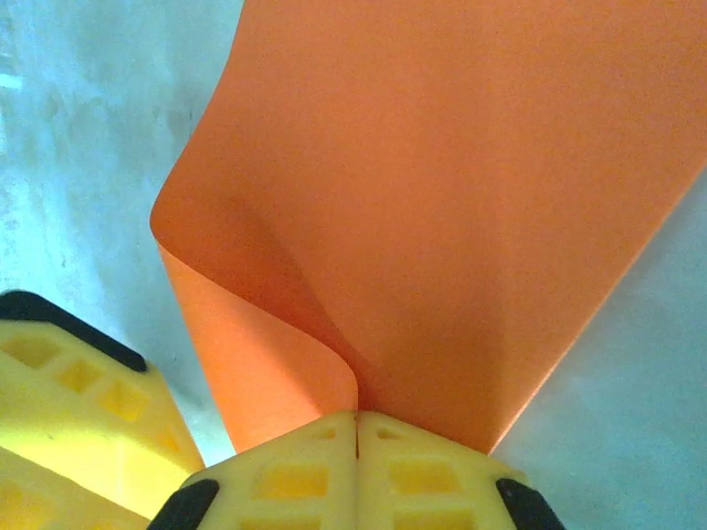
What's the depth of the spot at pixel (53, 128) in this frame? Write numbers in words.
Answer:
eighteen centimetres
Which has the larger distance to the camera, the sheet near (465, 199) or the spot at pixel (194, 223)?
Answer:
the spot at pixel (194, 223)
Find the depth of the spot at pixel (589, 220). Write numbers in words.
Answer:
six centimetres
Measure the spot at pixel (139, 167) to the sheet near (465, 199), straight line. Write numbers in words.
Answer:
eleven centimetres
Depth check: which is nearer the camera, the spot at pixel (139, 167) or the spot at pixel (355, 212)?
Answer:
the spot at pixel (355, 212)
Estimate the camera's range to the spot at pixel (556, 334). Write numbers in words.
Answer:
seven centimetres
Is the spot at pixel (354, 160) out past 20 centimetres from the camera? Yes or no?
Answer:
no
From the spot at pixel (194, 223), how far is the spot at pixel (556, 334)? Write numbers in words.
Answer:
nine centimetres
